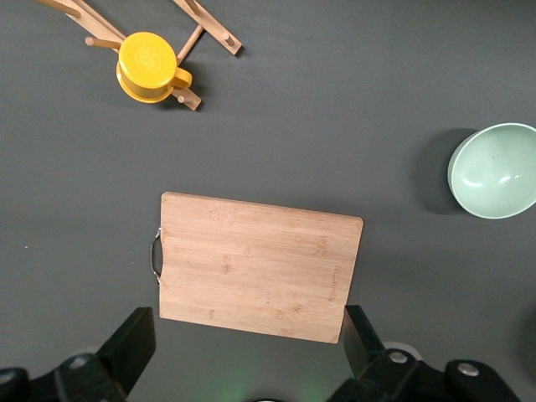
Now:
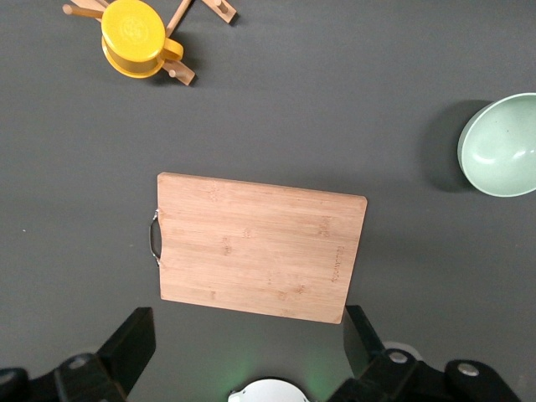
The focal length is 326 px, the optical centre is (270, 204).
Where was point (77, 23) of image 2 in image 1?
[93, 53]
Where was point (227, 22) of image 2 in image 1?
[233, 53]
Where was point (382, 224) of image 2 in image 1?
[377, 244]
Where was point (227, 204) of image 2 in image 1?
[228, 223]
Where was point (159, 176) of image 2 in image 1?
[163, 195]
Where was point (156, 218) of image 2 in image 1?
[158, 236]
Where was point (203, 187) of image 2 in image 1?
[205, 206]
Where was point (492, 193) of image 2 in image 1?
[481, 215]
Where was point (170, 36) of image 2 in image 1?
[179, 65]
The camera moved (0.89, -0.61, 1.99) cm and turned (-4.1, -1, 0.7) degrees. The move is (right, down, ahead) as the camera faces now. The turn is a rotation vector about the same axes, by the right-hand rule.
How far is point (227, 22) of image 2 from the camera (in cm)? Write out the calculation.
Match in image 1: (233, 53)
Lens distortion: small
With the camera's turn undone = (233, 53) rotated by (4.1, 1, -0.7) degrees = (235, 24)
Disparity in x = 235 - 227 = 8 px, too small to triangulate
Depth ≈ 43.2 cm
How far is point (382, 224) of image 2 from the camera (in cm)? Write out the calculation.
Match in image 1: (377, 244)
Lens distortion: small
With the camera's turn undone = (377, 244) rotated by (4.1, 1, -0.7) degrees = (383, 219)
Disparity in y = 219 - 224 = -5 px, too small to triangulate
Depth ≈ 52.1 cm
